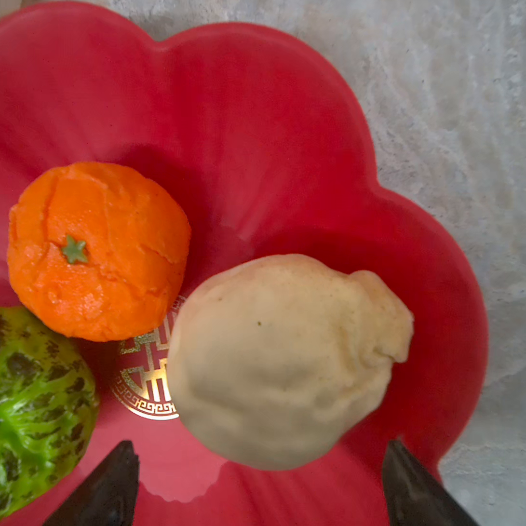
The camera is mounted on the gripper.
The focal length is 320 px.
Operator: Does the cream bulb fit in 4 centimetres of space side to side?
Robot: Nope
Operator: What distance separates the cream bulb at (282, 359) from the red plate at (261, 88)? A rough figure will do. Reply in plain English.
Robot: Around 9 centimetres.
